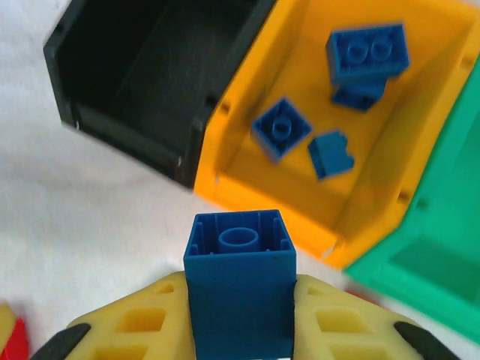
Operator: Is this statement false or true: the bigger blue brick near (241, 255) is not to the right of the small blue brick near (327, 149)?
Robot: true
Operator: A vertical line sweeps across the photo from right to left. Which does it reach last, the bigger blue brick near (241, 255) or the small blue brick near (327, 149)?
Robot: the bigger blue brick
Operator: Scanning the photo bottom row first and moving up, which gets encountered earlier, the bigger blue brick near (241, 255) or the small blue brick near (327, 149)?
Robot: the bigger blue brick
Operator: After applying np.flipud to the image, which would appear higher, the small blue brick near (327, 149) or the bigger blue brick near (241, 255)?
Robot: the bigger blue brick
